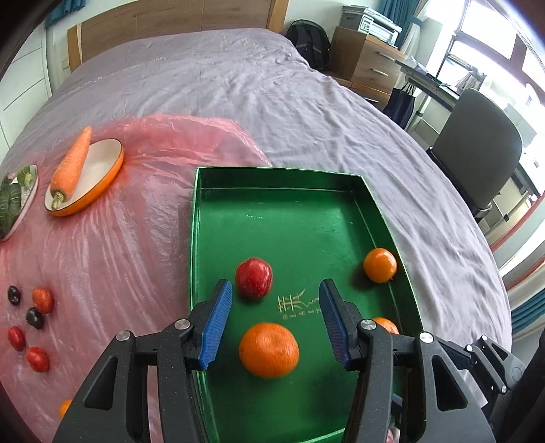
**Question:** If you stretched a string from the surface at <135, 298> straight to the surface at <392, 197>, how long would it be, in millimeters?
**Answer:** About 369mm apart.

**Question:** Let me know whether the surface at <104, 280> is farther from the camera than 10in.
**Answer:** no

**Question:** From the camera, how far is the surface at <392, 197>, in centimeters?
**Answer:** It's about 29.8cm away.

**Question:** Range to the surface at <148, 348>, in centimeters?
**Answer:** Somewhere near 6.4cm.

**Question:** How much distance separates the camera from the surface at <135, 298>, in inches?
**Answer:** Roughly 6.1in.

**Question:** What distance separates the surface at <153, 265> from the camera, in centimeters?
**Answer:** I'd say 17.4cm.

